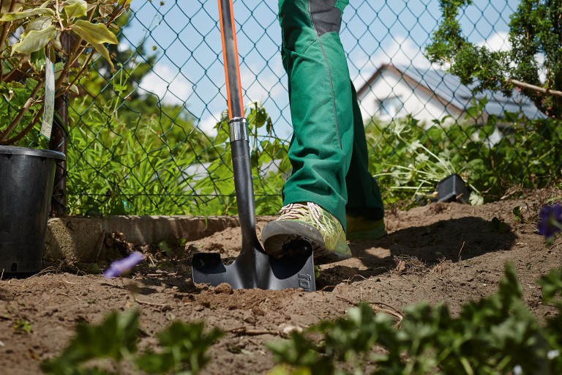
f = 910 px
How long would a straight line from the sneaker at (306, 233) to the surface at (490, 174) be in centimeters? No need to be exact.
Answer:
130
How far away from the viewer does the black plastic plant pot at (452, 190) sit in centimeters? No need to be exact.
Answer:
279
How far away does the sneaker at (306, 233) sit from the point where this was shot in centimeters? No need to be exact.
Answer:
186
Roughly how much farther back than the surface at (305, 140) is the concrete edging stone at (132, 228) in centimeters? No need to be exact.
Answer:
34
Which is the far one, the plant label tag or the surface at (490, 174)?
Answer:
surface at (490, 174)
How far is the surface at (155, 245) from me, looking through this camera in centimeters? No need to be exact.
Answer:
235
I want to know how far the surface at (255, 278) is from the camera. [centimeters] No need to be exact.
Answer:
189
